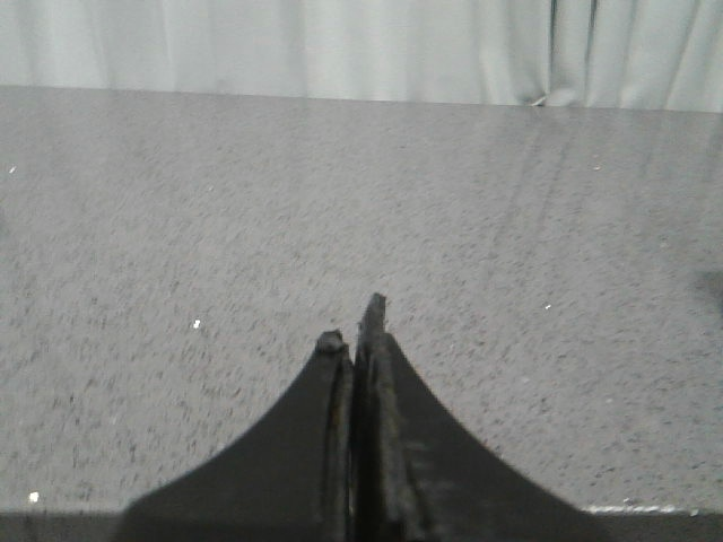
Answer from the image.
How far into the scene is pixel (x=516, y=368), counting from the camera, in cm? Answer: About 31.7 cm from the camera.
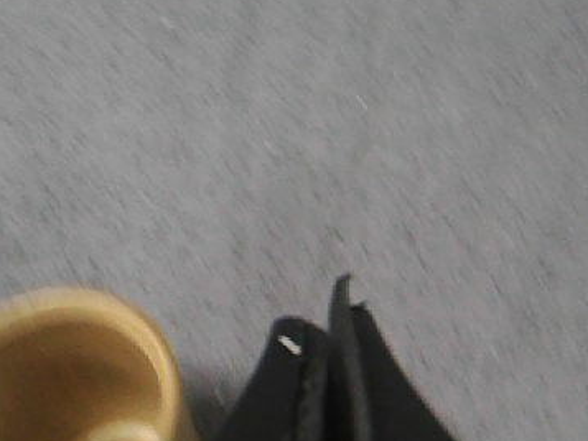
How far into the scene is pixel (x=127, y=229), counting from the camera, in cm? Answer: About 44.8 cm from the camera.
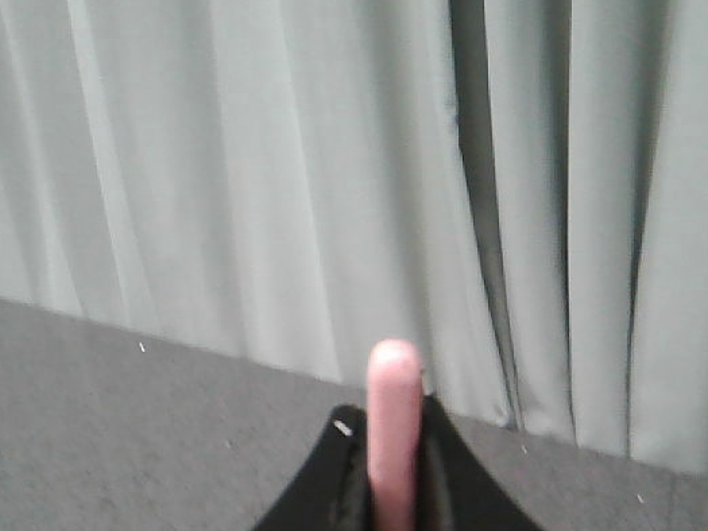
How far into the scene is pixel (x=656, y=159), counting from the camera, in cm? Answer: About 52.0 cm from the camera.
